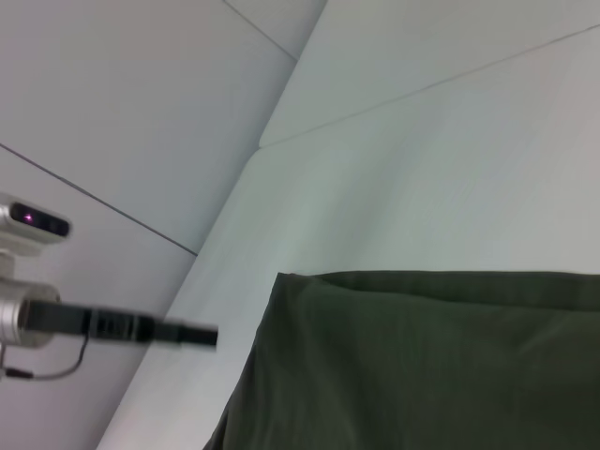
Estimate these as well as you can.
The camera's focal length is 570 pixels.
1. Can you tell me which is farther away, pixel (231,33) or the shirt at (422,367)?
pixel (231,33)
2. From where this photo was taken, how far away is pixel (559,285)?
0.337 metres
3. Can you estimate how far pixel (559,285) is from the shirt at (422,367)?
0.103 metres
4. Is the camera more than 0.2 metres away from pixel (443,355)?
yes
